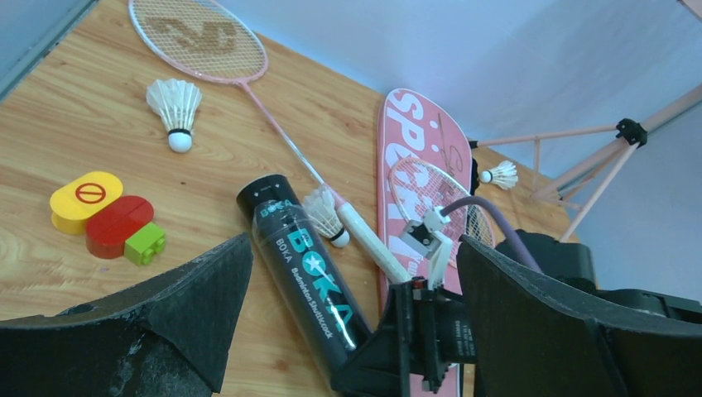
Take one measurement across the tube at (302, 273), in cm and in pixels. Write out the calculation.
Physical size ≈ 6.4 cm
Opposite edges: (277, 287), (331, 259)
Apparent size = sqrt((331 - 277)^2 + (287 - 259)^2) = 61 px
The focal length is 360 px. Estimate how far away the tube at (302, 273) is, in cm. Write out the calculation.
Depth = focal length * physical size / apparent size = 360 * 6.4 / 61 = 37.8 cm
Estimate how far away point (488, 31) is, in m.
0.721
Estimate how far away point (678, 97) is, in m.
0.860
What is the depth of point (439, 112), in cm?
84.0
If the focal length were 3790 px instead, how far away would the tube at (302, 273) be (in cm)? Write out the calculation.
Depth = focal length * physical size / apparent size = 3790 * 6.4 / 61 = 397.6 cm
